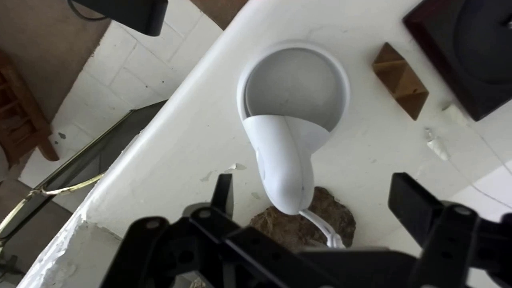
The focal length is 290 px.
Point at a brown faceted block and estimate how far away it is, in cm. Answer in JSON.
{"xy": [399, 82], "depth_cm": 23.1}
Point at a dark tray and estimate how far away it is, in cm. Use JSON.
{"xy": [440, 64], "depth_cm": 23.4}
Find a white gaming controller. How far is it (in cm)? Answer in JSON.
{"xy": [285, 164], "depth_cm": 17.2}
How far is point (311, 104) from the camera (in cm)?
26.0
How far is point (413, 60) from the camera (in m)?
0.238
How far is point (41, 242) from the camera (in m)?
2.151
